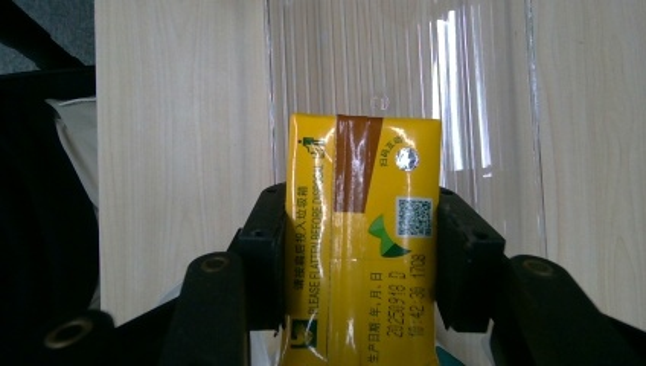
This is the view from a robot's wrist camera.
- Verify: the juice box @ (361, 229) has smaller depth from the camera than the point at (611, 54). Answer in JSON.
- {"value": true}
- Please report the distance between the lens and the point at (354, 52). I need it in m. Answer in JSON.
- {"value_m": 0.268}
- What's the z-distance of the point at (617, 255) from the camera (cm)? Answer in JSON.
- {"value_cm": 26.9}
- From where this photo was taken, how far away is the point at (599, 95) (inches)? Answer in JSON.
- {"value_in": 10.7}
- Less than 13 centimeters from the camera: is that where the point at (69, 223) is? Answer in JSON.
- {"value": false}
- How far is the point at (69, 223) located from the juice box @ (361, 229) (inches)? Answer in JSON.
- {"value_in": 14.5}
